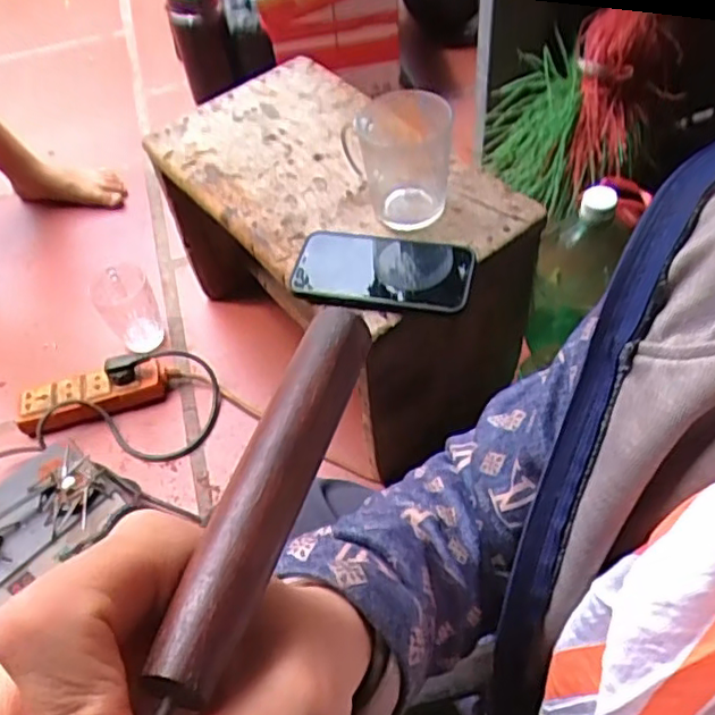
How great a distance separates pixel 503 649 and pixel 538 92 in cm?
70.5

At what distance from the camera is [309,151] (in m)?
0.739

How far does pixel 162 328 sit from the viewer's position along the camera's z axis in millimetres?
959

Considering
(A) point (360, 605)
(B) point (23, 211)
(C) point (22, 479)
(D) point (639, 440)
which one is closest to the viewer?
(A) point (360, 605)

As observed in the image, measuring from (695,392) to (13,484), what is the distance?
0.750m

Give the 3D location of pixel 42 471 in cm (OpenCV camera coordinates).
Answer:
(-34.8, 12.6, 76.7)

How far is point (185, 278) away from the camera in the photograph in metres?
1.012

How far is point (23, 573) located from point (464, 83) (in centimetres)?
97.4

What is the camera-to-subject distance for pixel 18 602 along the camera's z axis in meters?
0.123

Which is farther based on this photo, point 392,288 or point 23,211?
point 23,211

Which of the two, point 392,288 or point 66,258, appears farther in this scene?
point 66,258

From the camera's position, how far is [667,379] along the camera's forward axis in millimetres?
240

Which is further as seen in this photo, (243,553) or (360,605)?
(360,605)

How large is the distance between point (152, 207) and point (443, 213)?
0.566 m

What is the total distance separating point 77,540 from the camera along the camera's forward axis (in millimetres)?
724

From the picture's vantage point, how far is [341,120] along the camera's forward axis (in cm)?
78.1

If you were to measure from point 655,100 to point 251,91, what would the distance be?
486 mm

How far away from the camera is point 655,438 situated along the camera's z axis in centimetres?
24.2

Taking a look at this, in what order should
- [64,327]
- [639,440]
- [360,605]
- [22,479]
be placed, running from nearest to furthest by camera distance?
[360,605] → [639,440] → [22,479] → [64,327]

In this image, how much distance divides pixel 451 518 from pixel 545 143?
634mm

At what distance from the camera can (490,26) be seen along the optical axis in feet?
2.904

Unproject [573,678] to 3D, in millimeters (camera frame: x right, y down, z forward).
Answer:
(90, 134, 290)

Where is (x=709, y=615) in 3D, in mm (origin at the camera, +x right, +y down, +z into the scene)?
(114, 83, 224)
